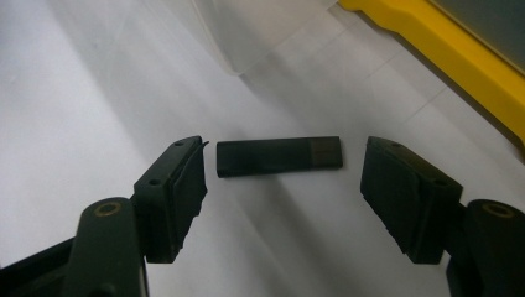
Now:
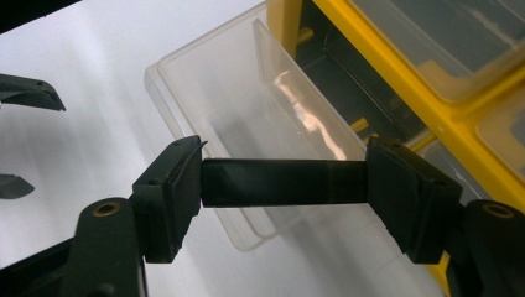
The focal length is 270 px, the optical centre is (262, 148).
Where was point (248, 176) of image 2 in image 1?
moved
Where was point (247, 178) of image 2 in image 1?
moved
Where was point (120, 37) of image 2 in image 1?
out of view
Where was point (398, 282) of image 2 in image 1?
[435, 134]
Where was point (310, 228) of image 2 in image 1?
[298, 80]
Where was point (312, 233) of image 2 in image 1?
[302, 86]
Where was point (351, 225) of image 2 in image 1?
[357, 70]
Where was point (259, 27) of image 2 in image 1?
out of view
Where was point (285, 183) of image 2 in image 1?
moved
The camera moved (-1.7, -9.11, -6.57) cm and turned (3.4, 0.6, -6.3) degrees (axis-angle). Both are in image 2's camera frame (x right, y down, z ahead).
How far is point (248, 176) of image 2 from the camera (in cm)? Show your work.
In image 1: it moved, so can't triangulate
Depth ≈ 9.1 cm
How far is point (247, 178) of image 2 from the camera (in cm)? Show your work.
In image 1: it moved, so can't triangulate
Depth ≈ 9.1 cm
